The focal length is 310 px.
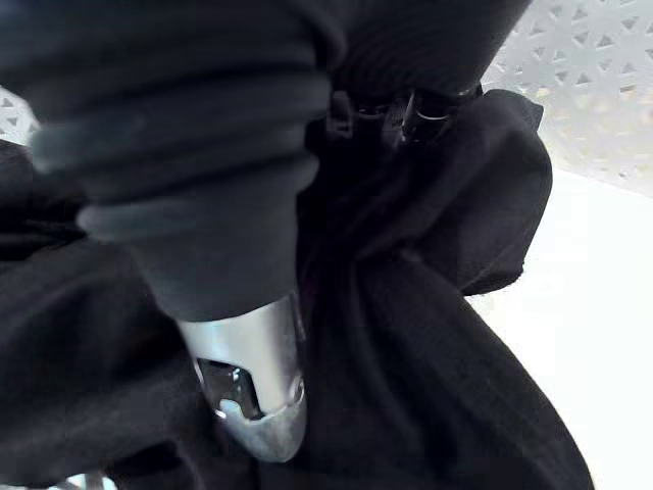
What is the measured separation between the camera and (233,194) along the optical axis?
0.052 meters

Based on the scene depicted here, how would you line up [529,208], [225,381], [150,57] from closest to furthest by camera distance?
[150,57], [225,381], [529,208]

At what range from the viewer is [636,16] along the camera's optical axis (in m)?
0.108

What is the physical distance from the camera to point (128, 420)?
0.077 m

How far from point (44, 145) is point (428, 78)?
0.078 m

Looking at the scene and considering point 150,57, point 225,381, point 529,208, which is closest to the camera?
point 150,57

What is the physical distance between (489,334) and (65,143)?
0.349ft

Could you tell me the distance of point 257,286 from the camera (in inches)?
2.38

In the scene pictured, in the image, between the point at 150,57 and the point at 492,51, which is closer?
the point at 150,57

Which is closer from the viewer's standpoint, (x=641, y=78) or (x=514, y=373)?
(x=514, y=373)

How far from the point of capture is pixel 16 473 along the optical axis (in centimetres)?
7.9

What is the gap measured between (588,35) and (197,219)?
0.163 meters

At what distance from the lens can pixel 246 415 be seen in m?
0.070

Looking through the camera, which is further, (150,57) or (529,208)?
(529,208)

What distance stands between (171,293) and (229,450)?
0.155 ft

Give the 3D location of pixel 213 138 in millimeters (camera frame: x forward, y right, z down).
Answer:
(48, -16, -18)

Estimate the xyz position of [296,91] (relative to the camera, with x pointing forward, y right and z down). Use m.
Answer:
(0.051, -0.003, -0.027)

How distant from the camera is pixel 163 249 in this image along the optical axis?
0.181 feet

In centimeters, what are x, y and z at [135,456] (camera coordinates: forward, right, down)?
(8.1, -4.7, 5.2)

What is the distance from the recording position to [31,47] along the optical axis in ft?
0.127

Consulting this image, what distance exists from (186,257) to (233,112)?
0.026m

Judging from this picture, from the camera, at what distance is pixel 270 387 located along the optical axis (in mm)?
69

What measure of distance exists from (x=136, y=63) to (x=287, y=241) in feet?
0.115
